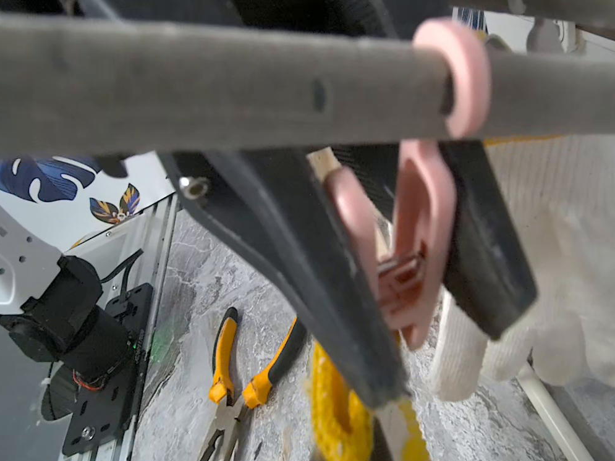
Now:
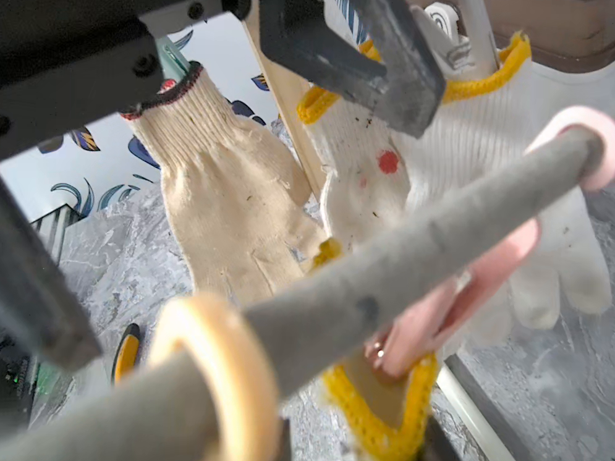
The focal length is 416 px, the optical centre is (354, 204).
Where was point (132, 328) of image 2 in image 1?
[231, 311]
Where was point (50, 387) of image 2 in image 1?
[161, 356]
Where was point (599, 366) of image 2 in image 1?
out of view
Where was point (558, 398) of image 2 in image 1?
out of view
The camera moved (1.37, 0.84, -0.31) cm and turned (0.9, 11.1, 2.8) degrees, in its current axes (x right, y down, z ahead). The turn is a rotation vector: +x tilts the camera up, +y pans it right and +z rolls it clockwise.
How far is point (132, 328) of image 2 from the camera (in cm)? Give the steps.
In image 1: (231, 311)
Lens distortion: small, but non-square pixels can throw off triangulation
Depth by eye: about 44.8 cm
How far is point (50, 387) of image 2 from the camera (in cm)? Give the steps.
In image 1: (161, 356)
Lens distortion: small, but non-square pixels can throw off triangulation
Depth by eye: about 44.1 cm
